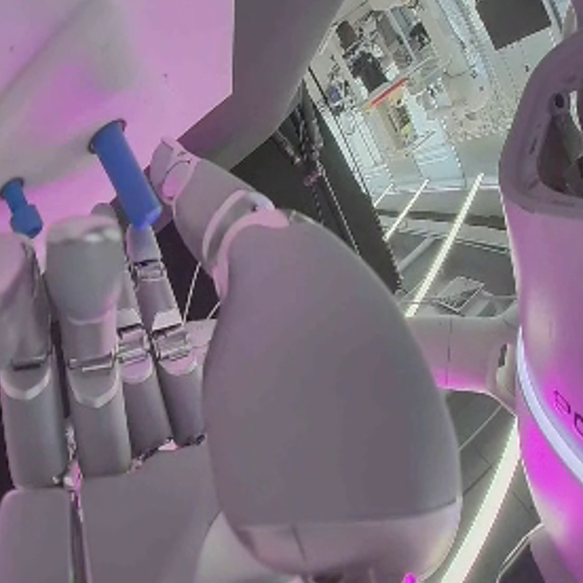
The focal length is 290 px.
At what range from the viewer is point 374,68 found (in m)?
2.54

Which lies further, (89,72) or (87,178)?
(87,178)

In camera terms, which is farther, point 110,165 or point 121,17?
point 110,165

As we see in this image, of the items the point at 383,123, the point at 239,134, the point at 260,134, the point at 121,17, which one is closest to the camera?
the point at 121,17

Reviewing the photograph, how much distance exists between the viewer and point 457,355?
39.4 centimetres

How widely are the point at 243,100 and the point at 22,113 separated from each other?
225 millimetres

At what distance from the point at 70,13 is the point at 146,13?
0.105 ft

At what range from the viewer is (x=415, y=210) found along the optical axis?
482.7 centimetres

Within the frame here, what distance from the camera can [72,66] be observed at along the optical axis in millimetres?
62

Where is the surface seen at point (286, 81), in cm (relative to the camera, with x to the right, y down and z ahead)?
(0.2, -20.0, 30.5)

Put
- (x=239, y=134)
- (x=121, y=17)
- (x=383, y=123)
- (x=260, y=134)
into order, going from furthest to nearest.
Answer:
1. (x=383, y=123)
2. (x=260, y=134)
3. (x=239, y=134)
4. (x=121, y=17)

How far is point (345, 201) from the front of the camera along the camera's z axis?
4.768ft

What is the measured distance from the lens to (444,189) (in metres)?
4.33

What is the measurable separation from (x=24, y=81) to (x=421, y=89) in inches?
133.05

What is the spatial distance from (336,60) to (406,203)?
282.9 centimetres

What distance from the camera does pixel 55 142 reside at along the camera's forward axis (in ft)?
0.27

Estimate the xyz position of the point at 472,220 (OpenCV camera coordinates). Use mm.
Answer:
(2788, -800, 3927)

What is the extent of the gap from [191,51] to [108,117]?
0.05 meters

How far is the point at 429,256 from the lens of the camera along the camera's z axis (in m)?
4.24

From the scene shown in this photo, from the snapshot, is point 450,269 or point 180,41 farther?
point 450,269

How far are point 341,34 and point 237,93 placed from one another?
281.0 cm

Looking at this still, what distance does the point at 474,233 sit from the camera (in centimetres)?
389.3

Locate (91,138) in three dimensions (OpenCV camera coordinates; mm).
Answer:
(-92, -58, 103)
